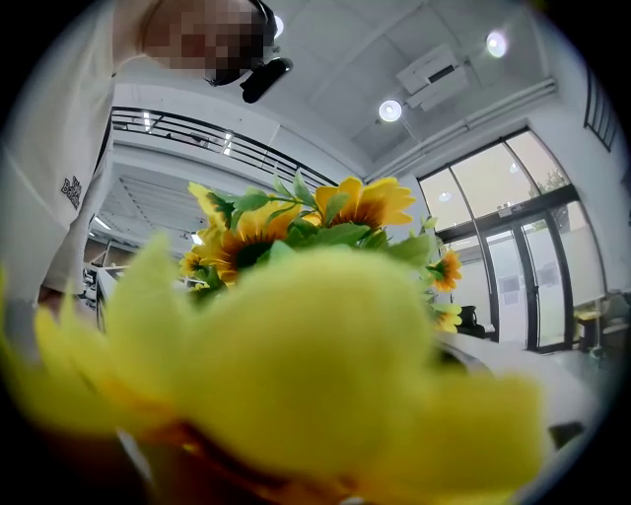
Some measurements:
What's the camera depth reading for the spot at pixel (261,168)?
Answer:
approximately 2.07 m
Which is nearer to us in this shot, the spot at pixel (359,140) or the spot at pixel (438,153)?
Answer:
the spot at pixel (438,153)
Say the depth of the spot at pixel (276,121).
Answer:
approximately 2.46 m
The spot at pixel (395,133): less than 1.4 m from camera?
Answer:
no
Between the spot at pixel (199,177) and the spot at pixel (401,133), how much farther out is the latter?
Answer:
approximately 1.52 m
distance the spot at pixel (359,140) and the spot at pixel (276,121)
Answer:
approximately 2.16 m
